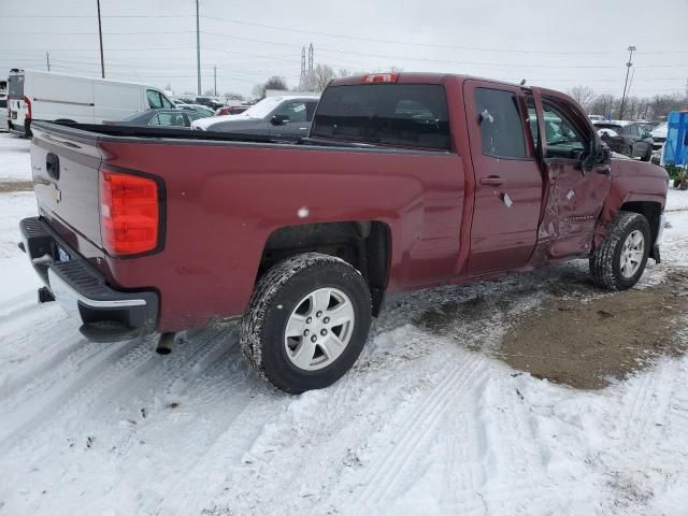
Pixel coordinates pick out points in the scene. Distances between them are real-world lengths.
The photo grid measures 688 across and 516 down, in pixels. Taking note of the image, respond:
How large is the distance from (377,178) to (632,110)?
86.1 metres

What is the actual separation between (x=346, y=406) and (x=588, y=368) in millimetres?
1714

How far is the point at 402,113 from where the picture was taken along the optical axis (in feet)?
13.1

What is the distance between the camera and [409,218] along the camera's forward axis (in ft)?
10.8

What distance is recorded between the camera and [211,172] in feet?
8.10

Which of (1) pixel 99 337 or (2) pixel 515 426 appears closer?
(1) pixel 99 337

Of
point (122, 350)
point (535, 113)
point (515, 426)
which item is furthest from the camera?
point (535, 113)

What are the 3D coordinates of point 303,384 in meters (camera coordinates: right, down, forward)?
(-0.22, 0.70, 3.01)

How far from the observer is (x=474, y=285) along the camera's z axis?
535cm

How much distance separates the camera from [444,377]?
11.1ft

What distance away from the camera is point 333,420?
285 centimetres

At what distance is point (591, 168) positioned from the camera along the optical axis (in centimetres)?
455

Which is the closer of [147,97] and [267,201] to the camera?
[267,201]

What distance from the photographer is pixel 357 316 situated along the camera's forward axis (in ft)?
10.3

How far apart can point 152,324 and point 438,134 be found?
2.25m

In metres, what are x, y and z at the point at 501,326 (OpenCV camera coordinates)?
(1.25, 0.54, 4.30)

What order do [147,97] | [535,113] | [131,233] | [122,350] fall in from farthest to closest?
[147,97] > [535,113] > [122,350] > [131,233]

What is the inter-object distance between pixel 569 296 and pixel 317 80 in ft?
248

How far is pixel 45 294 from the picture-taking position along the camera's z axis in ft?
10.9

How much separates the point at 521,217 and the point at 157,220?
8.77ft

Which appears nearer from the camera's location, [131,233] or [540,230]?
[131,233]

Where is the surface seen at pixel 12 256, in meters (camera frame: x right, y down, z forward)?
(-3.31, -0.02, 5.41)

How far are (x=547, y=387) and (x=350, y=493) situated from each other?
60.9 inches
